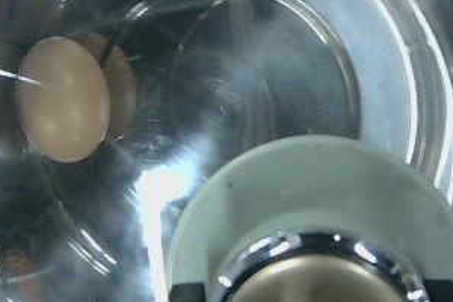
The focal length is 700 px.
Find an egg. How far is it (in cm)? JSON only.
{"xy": [61, 89], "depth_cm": 24.9}
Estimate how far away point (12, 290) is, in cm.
22.9
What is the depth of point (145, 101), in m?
0.275
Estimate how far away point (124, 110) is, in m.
0.270
